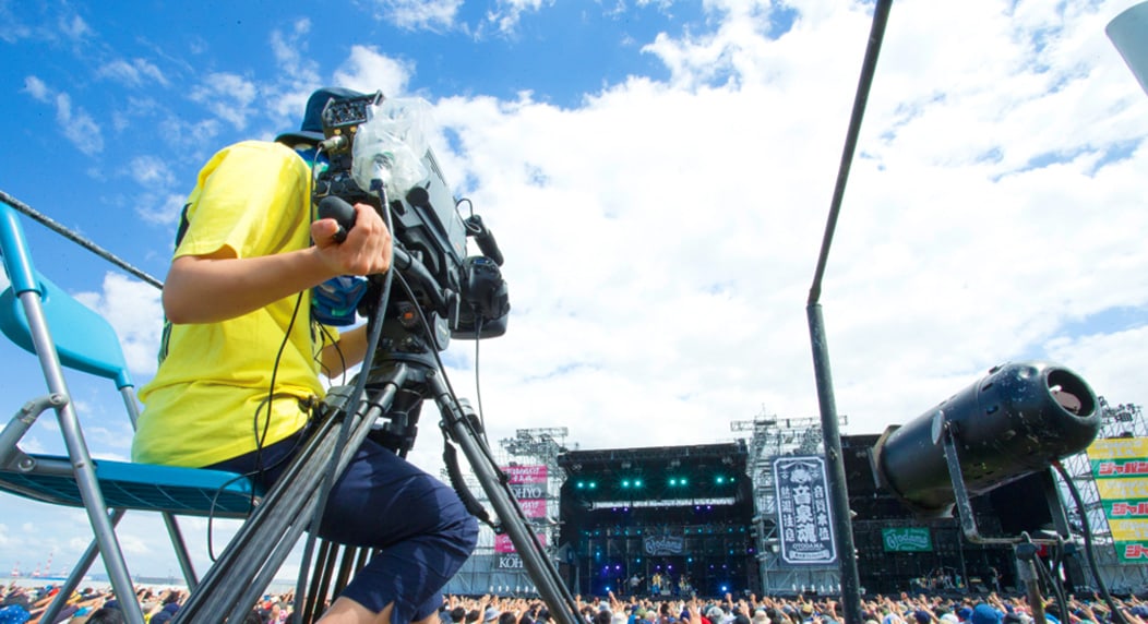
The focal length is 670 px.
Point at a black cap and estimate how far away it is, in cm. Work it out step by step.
Location: (315, 116)
Opposite edges: (288, 145), (343, 87)
Apparent size = sqrt((343 - 288)^2 + (145 - 87)^2) = 80 px
True size ≈ 17.6 cm
Depth = focal length * true size / apparent size = 670 * 17.6 / 80 = 147.4 cm
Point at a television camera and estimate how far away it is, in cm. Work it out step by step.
Location: (415, 216)
Opposite edges: (336, 102), (488, 337)
Apparent size = sqrt((488 - 336)^2 + (337 - 102)^2) = 280 px
True size ≈ 56.5 cm
Depth = focal length * true size / apparent size = 670 * 56.5 / 280 = 135.2 cm
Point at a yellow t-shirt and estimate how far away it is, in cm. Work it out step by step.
Location: (242, 346)
Opposite edges: (207, 465), (270, 143)
Apparent size = sqrt((270 - 207)^2 + (465 - 143)^2) = 328 px
True size ≈ 58.1 cm
Depth = focal length * true size / apparent size = 670 * 58.1 / 328 = 118.7 cm
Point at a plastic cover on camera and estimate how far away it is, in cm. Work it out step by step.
Location: (392, 146)
Opposite edges: (373, 191), (411, 97)
Apparent size = sqrt((411 - 373)^2 + (191 - 97)^2) = 101 px
True size ≈ 18.8 cm
Depth = focal length * true size / apparent size = 670 * 18.8 / 101 = 124.7 cm
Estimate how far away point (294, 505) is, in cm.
99.3
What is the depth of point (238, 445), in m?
1.145
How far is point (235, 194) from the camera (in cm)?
115.4
